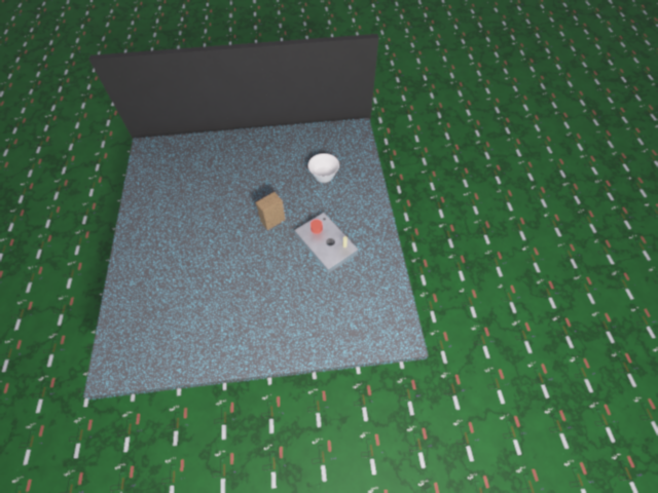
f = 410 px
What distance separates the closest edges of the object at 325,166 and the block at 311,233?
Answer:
11.5 cm
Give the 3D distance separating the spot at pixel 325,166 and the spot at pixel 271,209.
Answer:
26.8 cm
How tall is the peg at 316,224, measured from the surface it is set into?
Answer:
2.1 cm
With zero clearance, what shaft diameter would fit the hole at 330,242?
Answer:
2.6 cm
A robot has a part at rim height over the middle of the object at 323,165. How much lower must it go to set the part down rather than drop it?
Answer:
4.0 cm
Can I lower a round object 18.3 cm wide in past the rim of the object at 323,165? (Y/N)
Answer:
N
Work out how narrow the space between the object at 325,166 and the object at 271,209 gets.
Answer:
14.5 cm
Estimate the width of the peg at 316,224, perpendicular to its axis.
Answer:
3.4 cm
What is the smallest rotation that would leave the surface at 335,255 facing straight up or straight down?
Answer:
1 deg
